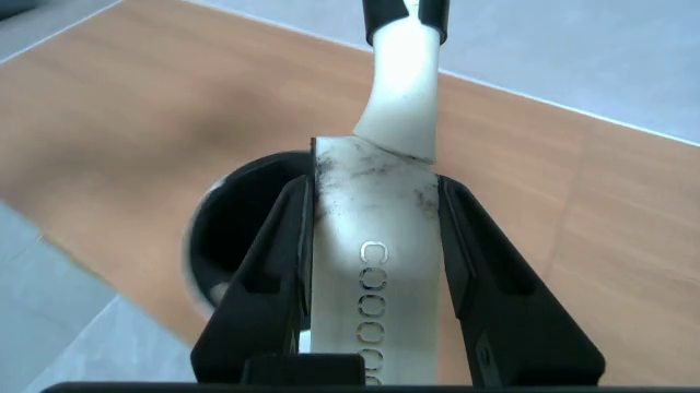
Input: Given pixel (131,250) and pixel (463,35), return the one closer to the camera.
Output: Pixel (131,250)
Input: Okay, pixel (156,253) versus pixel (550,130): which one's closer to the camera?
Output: Pixel (156,253)
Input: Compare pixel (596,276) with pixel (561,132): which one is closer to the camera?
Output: Pixel (596,276)
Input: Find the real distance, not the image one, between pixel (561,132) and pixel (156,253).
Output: About 24.6 inches
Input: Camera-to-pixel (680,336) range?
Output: About 14.6 inches
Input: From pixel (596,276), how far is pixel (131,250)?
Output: About 23.3 inches
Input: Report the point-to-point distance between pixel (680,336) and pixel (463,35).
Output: About 18.9 inches
